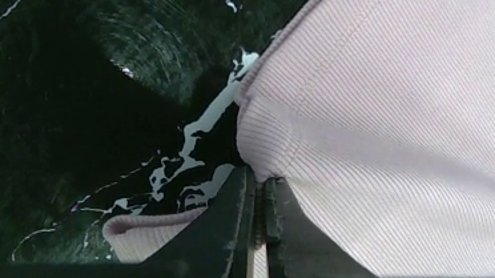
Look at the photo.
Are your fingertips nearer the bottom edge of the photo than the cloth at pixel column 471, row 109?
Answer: yes
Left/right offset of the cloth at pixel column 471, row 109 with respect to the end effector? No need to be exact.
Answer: right by 9 cm
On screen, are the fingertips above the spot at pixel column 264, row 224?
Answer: yes
